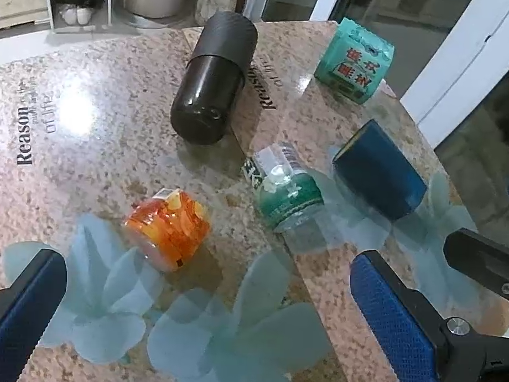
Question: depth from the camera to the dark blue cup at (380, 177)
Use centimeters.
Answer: 36.6

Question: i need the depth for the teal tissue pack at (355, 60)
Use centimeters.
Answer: 43.4

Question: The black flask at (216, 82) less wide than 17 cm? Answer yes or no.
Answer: Yes.

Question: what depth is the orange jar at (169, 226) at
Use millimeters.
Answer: 278

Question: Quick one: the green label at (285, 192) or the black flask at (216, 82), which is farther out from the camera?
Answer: black flask

